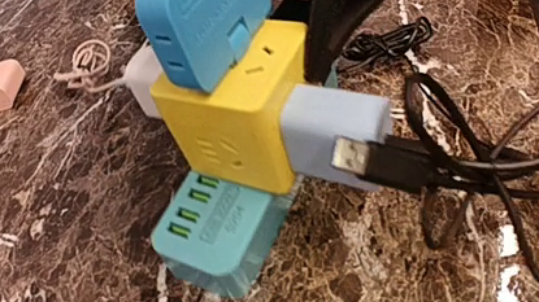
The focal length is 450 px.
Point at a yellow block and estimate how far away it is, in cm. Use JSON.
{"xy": [226, 131], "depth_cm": 18.7}
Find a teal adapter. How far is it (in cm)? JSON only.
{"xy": [214, 236], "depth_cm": 20.8}
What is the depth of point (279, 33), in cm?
19.5
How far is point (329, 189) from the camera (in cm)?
24.7
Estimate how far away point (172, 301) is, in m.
0.23
